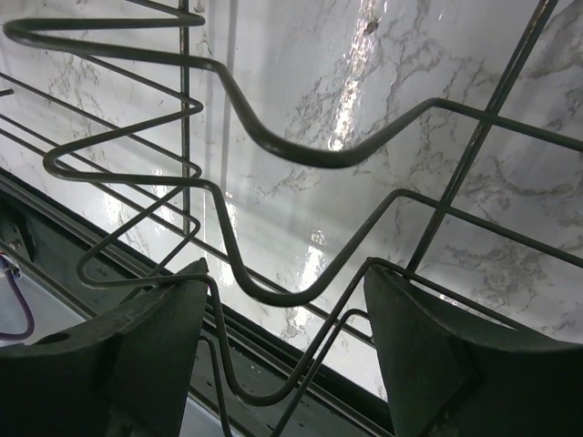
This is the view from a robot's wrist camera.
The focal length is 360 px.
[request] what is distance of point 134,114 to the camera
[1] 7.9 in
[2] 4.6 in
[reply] 1
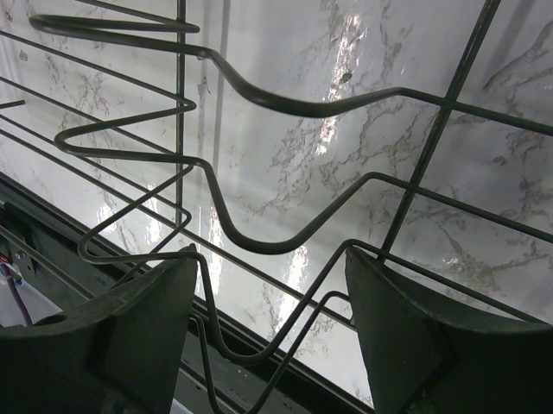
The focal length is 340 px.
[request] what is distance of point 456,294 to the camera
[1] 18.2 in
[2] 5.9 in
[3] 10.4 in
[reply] 2
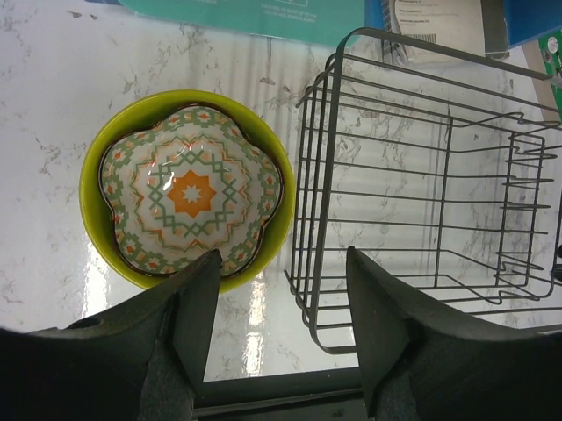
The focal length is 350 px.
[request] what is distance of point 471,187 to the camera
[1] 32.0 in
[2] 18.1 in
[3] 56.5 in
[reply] 2
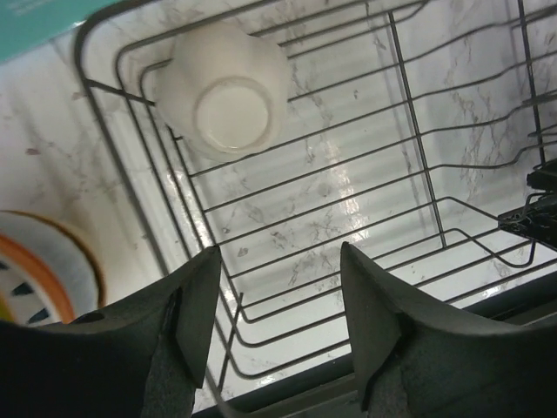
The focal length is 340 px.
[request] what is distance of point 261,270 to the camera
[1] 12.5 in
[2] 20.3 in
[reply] 1
